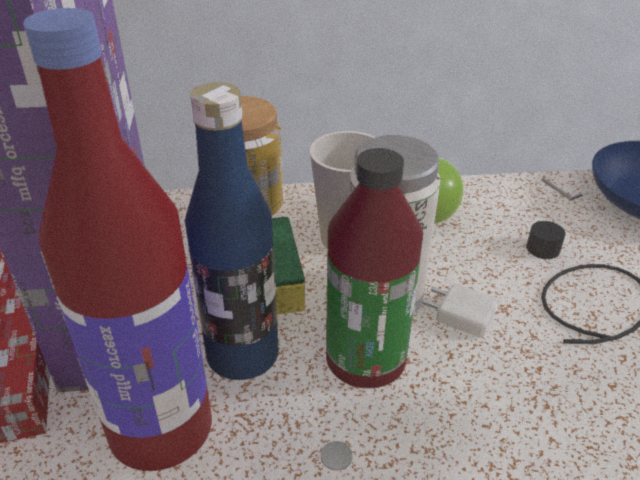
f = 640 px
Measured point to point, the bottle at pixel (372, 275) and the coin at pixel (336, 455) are 13.3 cm apart.
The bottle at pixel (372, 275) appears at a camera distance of 42.9 cm.
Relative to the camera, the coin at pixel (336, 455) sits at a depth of 45.4 cm.
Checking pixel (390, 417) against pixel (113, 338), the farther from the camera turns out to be pixel (390, 417).
